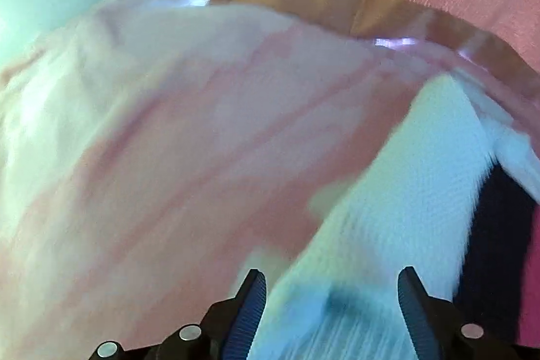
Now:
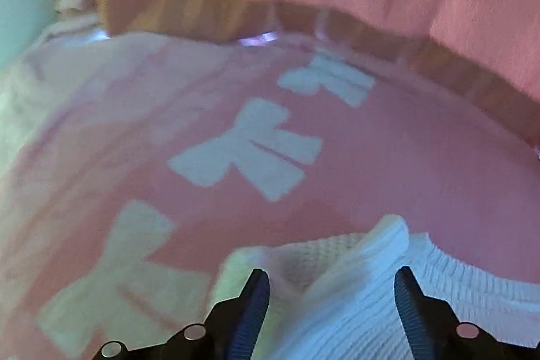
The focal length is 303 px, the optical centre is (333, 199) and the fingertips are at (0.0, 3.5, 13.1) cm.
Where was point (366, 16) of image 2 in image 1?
[526, 53]
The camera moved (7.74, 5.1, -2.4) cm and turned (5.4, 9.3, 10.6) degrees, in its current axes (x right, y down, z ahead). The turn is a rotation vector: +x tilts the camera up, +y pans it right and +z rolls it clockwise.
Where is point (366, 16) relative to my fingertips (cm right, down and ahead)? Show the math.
Same point in image 1: (526, 53)
Lens distortion: too large to triangulate
Estimated depth ≈ 27.4 cm
Right of the camera ≈ 3.4 cm
Down from the camera ≈ -19.1 cm
Offset = (right, down, depth) − fingertips = (3.4, -19.1, 27.4) − (0.0, 3.5, 13.1) = (3.4, -22.6, 14.3) cm
If I closed now, would that point be between the fingertips? no
